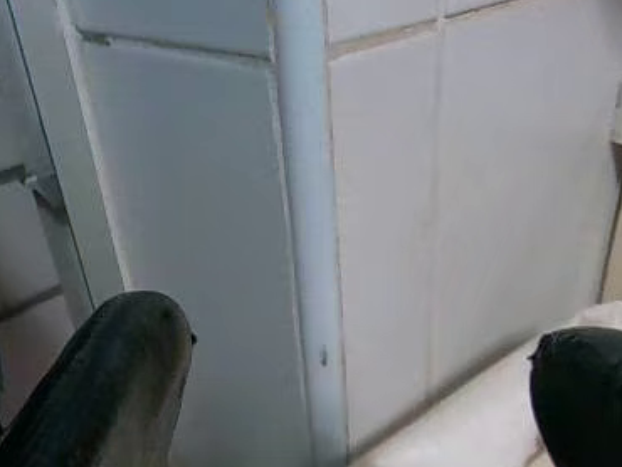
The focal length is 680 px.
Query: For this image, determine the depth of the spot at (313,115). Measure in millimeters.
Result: 207
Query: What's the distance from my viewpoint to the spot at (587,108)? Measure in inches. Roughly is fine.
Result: 13
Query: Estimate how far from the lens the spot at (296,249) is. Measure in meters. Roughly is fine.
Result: 0.23
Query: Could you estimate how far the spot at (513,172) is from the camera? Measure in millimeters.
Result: 300
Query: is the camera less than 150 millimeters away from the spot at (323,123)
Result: Nope.
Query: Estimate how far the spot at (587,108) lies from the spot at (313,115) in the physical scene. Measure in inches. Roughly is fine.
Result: 7
